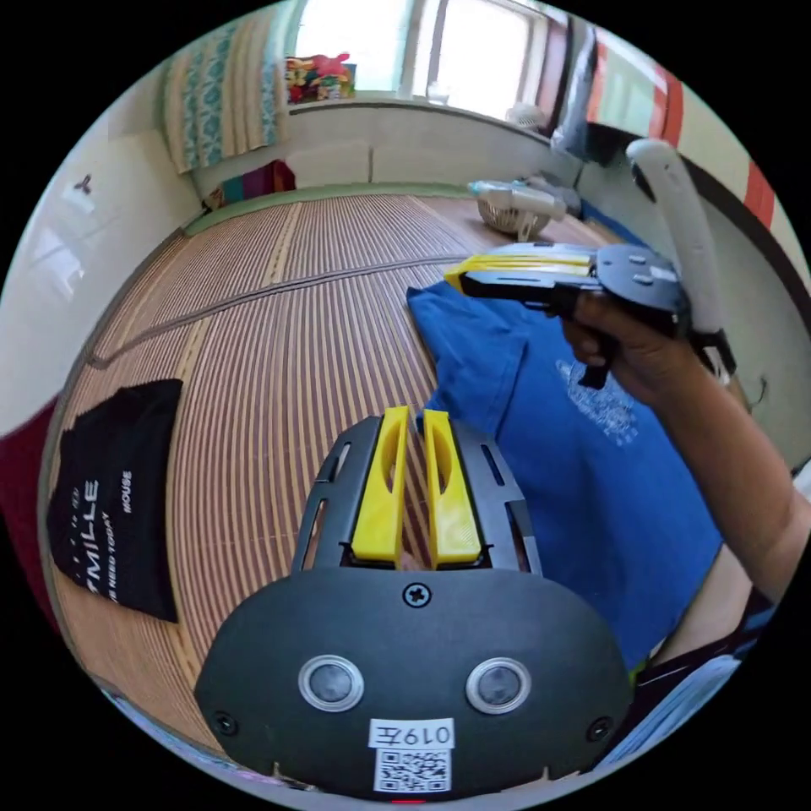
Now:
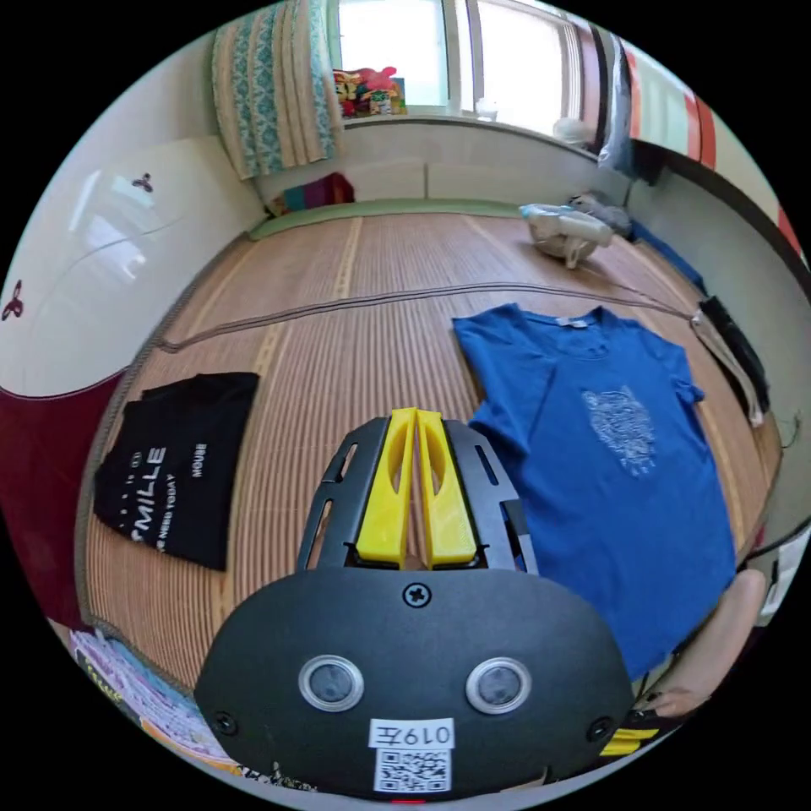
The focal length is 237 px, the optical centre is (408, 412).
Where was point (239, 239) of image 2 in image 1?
[173, 236]
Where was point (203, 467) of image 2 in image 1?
[130, 501]
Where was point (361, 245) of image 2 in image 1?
[294, 231]
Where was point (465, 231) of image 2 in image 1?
[412, 211]
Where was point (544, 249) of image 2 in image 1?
[494, 225]
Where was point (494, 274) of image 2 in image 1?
[438, 247]
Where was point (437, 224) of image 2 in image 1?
[378, 203]
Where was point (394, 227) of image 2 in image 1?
[332, 210]
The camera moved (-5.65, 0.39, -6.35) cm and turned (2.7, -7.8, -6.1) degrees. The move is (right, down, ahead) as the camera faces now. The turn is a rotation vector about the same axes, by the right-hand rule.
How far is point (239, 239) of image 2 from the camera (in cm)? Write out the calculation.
Match in image 1: (173, 236)
Lens distortion: too large to triangulate
Estimated depth ≈ 89.2 cm
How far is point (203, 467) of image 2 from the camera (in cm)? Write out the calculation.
Match in image 1: (130, 501)
Lens distortion: too large to triangulate
Estimated depth ≈ 28.7 cm
